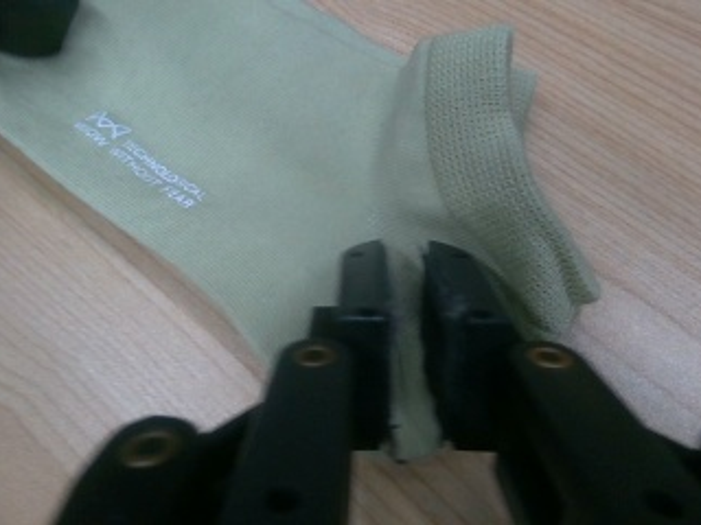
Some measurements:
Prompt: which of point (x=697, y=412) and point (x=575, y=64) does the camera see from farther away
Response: point (x=575, y=64)

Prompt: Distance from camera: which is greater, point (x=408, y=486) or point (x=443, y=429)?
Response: point (x=408, y=486)

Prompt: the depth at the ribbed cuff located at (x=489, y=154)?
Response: 0.093 meters

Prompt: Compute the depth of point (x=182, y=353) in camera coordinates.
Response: 0.117 meters

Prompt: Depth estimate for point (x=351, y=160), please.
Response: 0.109 meters

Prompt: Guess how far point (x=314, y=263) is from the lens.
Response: 0.102 meters

